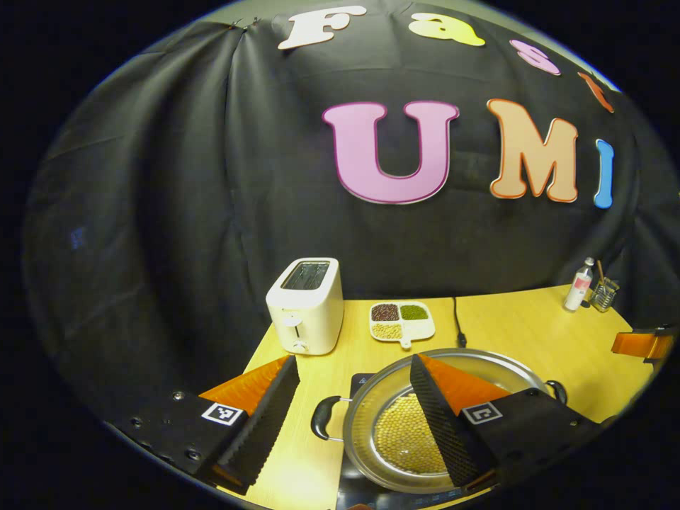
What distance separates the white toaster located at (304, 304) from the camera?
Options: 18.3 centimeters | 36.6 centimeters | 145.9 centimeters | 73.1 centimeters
36.6 centimeters

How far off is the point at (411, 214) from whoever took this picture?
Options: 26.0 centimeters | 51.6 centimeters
51.6 centimeters

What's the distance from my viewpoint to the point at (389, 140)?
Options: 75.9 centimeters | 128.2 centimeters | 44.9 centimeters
44.9 centimeters

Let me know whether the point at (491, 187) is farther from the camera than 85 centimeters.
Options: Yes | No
No

